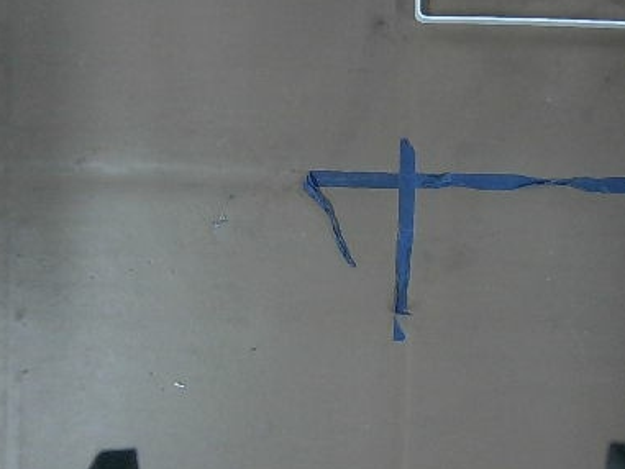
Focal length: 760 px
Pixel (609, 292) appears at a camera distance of 48.4 centimeters.
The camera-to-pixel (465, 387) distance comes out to 49.1 centimeters.
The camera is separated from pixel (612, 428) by 49.2 centimeters.
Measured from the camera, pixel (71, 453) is 49.8 centimeters away.
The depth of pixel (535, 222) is 48.1 centimeters.
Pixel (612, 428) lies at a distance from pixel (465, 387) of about 9.7 centimeters.
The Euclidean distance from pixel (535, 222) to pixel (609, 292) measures 6.5 centimeters.
